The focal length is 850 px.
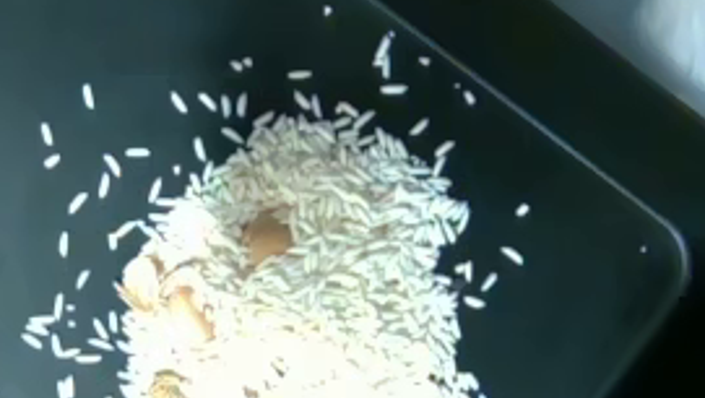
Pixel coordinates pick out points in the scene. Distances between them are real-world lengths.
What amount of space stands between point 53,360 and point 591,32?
16.2 cm

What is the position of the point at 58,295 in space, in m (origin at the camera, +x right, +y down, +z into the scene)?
(-0.079, 0.026, 0.217)

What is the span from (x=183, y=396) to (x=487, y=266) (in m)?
0.091

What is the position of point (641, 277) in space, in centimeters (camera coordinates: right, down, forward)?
(7.8, 2.2, 25.4)

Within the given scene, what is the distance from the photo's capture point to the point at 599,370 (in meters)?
0.250

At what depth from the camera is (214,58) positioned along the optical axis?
0.228 meters

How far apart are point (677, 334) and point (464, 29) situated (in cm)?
10.2

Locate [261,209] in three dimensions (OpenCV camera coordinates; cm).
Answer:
(-2.5, 0.3, 22.7)

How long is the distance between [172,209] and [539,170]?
0.332 feet

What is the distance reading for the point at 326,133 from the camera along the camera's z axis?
0.233 metres

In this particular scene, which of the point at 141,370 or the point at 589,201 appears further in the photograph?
the point at 589,201

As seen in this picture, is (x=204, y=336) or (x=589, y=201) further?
(x=589, y=201)

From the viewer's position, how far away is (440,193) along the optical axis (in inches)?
9.44

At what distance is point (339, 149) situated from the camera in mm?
233

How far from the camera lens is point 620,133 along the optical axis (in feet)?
0.767

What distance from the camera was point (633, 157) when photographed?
23.9 cm

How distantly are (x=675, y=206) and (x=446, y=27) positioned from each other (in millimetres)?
78

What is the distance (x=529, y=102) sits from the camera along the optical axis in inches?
9.57

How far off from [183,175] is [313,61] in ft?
0.153

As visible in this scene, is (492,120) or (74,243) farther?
(492,120)

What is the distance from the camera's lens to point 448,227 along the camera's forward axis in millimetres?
240
